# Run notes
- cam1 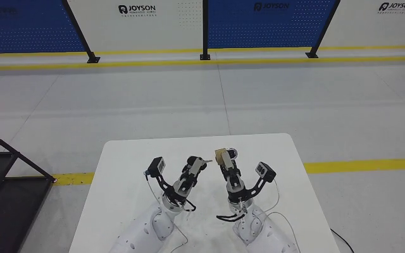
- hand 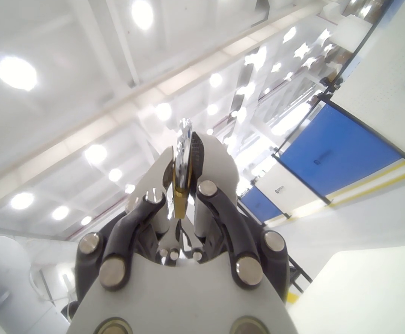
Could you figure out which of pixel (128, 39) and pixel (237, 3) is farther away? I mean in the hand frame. pixel (237, 3)
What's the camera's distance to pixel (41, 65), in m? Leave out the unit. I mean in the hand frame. 1.95
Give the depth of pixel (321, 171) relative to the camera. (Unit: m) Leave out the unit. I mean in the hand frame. 2.89
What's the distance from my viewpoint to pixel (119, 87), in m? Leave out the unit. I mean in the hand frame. 2.86
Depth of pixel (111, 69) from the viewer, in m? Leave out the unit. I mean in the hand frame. 2.57
